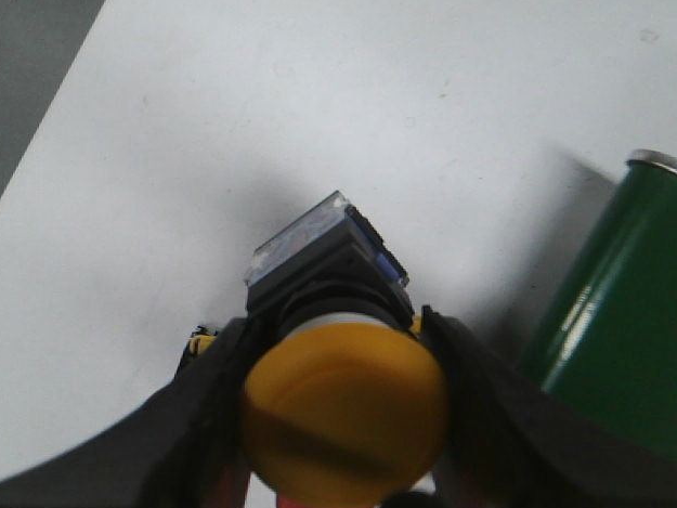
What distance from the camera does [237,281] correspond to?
0.267 metres

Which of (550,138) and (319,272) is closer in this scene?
(319,272)

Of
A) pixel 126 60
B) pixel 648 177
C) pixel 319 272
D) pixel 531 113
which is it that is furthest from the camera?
pixel 531 113

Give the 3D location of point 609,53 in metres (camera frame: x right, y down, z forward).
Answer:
(0.136, -0.100, 0.264)

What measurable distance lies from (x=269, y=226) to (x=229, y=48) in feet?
0.284

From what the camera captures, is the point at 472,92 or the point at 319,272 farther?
the point at 472,92

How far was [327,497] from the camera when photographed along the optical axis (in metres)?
0.097

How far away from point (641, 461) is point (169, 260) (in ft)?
0.755

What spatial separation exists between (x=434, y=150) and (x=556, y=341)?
108 millimetres

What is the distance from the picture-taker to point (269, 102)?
253 mm

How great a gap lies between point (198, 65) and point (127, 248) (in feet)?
0.308

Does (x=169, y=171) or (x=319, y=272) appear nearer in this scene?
(x=319, y=272)

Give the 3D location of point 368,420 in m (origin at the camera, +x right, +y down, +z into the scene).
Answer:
(0.005, 0.029, 0.094)

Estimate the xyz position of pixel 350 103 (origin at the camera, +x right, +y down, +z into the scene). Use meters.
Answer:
(0.006, -0.074, 0.257)

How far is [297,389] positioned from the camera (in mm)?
92

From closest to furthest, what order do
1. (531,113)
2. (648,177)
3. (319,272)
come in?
1. (319,272)
2. (648,177)
3. (531,113)

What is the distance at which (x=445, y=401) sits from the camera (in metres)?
0.099

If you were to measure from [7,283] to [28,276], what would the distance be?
1.0cm

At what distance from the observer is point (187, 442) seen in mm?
72

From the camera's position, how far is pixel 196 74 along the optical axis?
0.248m

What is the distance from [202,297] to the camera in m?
0.266

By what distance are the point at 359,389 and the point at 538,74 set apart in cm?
22.6

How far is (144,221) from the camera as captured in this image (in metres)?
0.257
